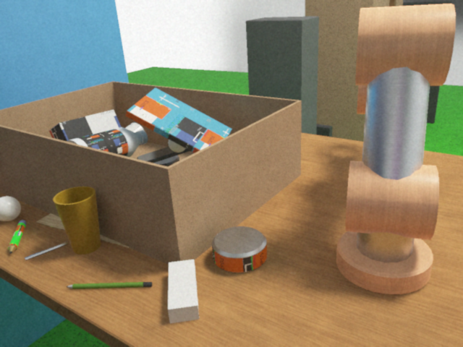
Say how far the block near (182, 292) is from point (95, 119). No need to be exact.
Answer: Roughly 60 centimetres.
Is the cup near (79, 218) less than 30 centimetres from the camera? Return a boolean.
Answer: False
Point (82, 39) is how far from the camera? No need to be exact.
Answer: Roughly 136 centimetres.
